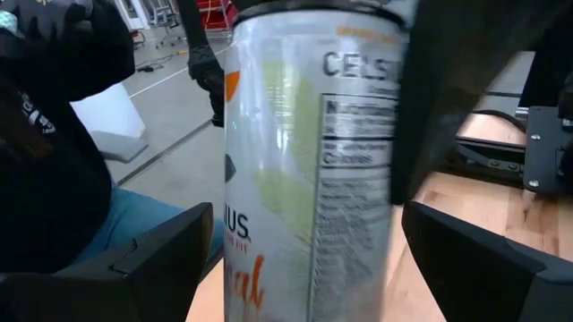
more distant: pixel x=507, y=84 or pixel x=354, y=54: Pixel x=507, y=84.
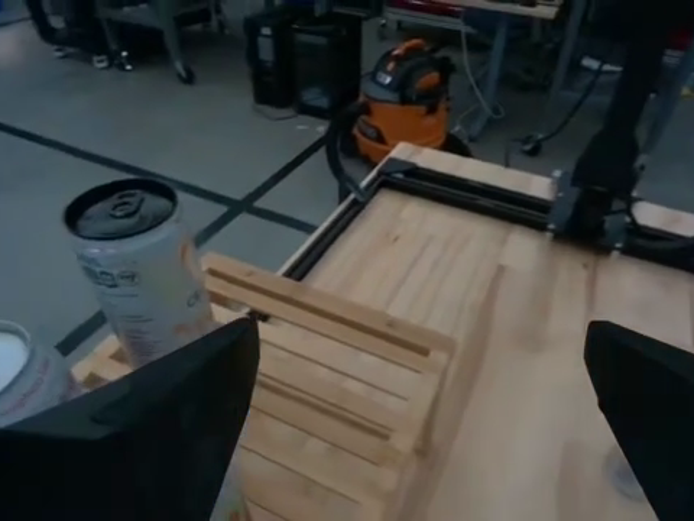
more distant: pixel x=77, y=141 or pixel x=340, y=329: Pixel x=77, y=141.
